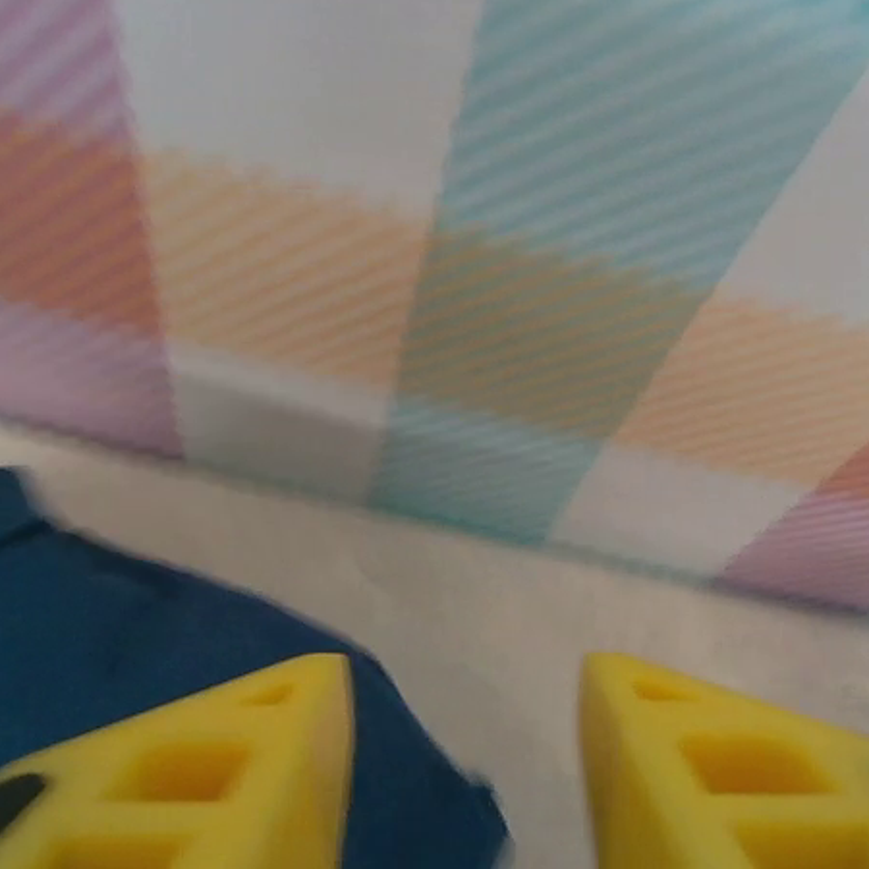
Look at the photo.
<question>How far does the arm still need to advance before the fingertips are even with the navy cloth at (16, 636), in inches? Digits only.</question>
<answer>4.9</answer>
<question>Before grasping the navy cloth, should you move the gripper right?</question>
<answer>no</answer>
